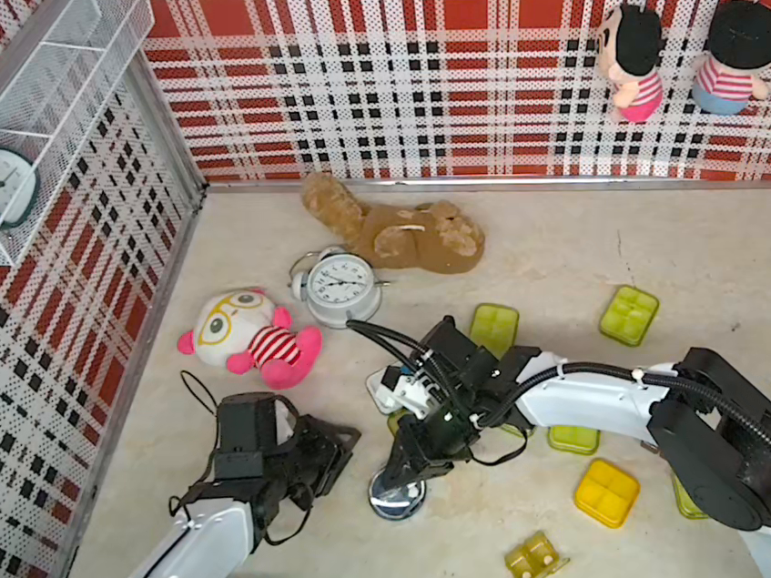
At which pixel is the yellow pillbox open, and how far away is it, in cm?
(606, 494), 86.5 cm
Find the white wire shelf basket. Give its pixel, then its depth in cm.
(4, 187), 66.3 cm
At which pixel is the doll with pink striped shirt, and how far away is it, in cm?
(631, 52), 97.3 cm
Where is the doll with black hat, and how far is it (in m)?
(745, 37), 0.946 m
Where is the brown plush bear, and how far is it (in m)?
(433, 237), 1.035 m
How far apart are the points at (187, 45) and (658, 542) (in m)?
0.999
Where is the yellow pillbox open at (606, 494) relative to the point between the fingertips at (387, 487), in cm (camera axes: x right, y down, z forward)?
28.1, 1.8, 2.5
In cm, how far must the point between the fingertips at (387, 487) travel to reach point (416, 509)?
4.9
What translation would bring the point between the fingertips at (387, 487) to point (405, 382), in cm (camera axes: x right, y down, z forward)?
2.2, -13.1, 0.6
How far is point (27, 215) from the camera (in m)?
0.677
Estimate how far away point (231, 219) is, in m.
1.211
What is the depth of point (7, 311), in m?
0.797
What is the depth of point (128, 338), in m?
1.061
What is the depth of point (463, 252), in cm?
102.2
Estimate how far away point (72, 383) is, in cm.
92.0
